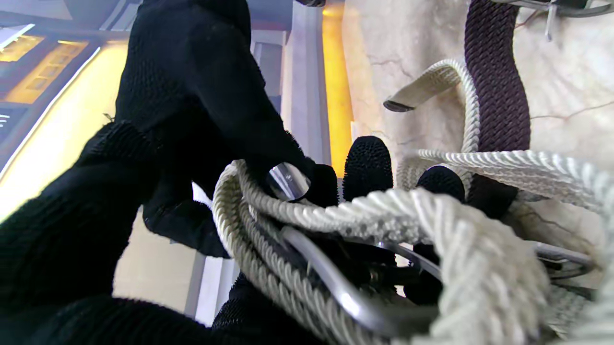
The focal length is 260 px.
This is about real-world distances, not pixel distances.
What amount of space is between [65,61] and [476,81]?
2.694 feet

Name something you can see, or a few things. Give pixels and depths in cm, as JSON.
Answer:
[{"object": "dark belt", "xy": [499, 86], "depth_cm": 16.8}]

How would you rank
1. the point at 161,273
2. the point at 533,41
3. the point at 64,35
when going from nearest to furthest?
1. the point at 533,41
2. the point at 161,273
3. the point at 64,35

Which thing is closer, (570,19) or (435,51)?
(570,19)

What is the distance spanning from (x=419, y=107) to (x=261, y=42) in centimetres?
56.8

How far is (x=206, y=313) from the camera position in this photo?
1.233ft

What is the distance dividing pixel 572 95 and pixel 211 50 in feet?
0.583

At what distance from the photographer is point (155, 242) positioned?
16.36 inches

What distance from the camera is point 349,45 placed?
2.206 ft

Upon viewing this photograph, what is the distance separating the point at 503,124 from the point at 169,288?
435 mm

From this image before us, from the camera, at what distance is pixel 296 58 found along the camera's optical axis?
0.707 metres

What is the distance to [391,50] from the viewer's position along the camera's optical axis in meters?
0.384

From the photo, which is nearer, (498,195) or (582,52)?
(582,52)

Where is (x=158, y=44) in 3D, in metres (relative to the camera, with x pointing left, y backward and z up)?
(0.058, -0.107, 0.056)

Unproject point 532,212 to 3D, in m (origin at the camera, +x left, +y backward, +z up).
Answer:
(-0.140, -0.156, -0.019)

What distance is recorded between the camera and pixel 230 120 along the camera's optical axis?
9.8 centimetres

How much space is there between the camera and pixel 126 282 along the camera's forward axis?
38.0 centimetres

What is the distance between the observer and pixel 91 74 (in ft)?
1.929
